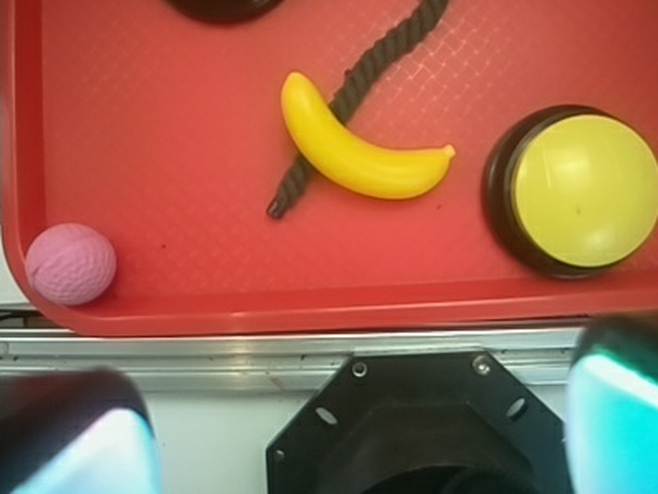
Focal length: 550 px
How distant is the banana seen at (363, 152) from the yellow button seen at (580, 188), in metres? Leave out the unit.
0.101
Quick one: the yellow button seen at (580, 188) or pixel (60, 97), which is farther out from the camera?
pixel (60, 97)
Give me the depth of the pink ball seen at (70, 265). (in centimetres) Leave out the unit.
25.8
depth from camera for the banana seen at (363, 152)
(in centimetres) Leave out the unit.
25.6
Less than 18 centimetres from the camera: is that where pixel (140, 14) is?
No
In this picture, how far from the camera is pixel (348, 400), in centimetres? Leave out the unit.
26.8
